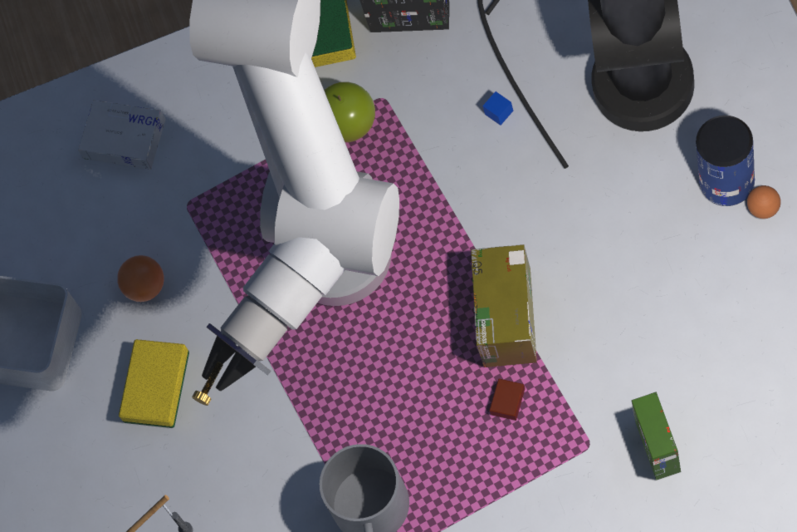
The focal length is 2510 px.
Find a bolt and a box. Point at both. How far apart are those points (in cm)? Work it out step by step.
Bolt: at (181, 524), depth ~ 269.3 cm
Box: at (503, 306), depth ~ 292.4 cm
Difference across the image ~ 42.2 cm
Depth difference = 292.4 - 269.3 = 23.1 cm
Total distance = sqrt(difference across the image**2 + depth difference**2) = sqrt(42.2**2 + 23.1**2) = 48.1 cm
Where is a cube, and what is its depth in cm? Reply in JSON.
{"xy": [498, 108], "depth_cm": 308.1}
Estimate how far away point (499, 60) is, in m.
3.13
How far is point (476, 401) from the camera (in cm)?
296.7
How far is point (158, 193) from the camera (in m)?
3.13
